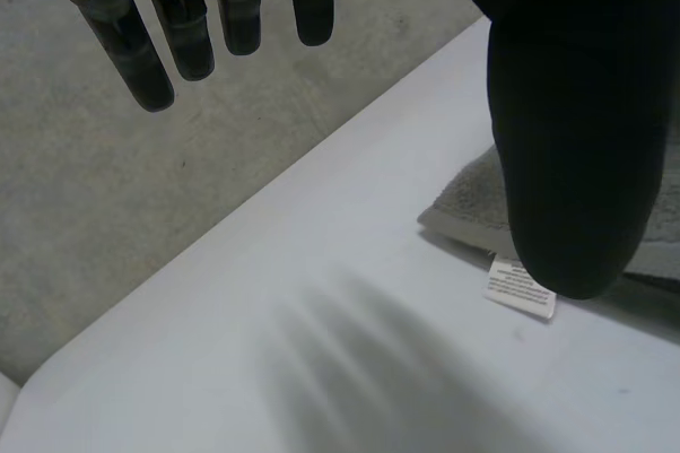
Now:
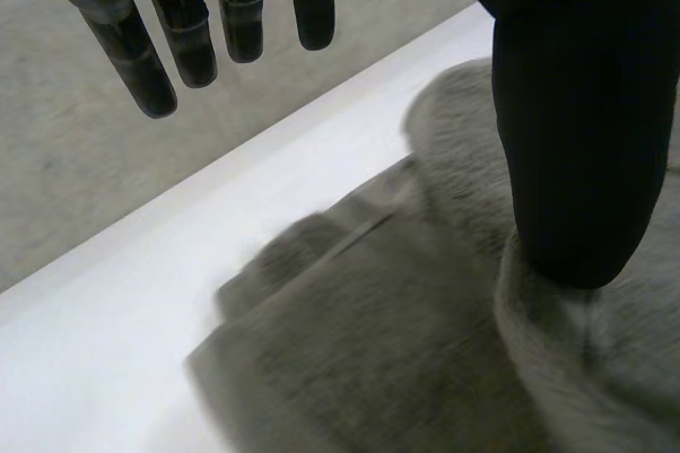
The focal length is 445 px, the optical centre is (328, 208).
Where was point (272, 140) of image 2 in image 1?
[369, 126]
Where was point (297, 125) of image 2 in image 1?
[388, 112]
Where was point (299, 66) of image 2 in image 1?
[376, 59]
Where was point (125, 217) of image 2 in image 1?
[247, 202]
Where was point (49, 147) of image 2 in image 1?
[184, 148]
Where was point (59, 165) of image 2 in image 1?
[192, 163]
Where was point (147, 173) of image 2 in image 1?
[260, 164]
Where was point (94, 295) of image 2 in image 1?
[273, 256]
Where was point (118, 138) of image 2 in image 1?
[235, 136]
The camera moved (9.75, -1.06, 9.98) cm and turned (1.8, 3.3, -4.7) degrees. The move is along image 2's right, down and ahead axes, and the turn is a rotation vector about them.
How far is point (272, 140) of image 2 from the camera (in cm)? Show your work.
In image 1: (369, 126)
Lens distortion: small
With the camera's turn undone = (369, 126) rotated by (-1.8, -3.3, 4.7) degrees = (349, 143)
Disparity in x = 349 - 272 = 77 px
Pixels from centre = 349 - 328 = 21 px
Depth = (focal length * move right - pixels from centre * move ahead) / disparity = (445 * 9.75 - 21 * 9.98) / 77 = (4338.75 - 209.58) / 77 = 4129.17 / 77 = 53.6 cm
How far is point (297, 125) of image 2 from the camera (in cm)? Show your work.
In image 1: (388, 112)
Lens distortion: small
With the camera's turn undone = (388, 112) rotated by (-1.8, -3.3, 4.7) degrees = (369, 131)
Disparity in x = 369 - 297 = 72 px
Pixels from centre = 369 - 328 = 41 px
Depth = (focal length * move right - pixels from centre * move ahead) / disparity = (445 * 9.75 - 41 * 9.98) / 72 = (4338.75 - 409.18) / 72 = 3929.57 / 72 = 54.6 cm
